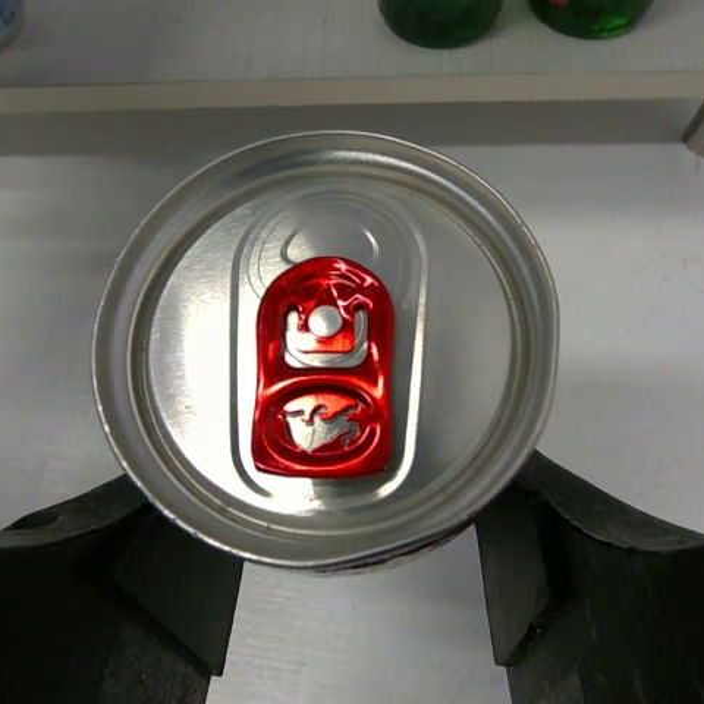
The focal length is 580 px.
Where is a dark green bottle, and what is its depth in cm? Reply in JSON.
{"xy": [426, 22], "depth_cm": 25.9}
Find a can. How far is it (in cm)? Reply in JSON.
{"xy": [324, 343], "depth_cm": 8.1}
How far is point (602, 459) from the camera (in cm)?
25.3
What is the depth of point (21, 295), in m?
0.295
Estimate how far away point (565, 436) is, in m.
0.258
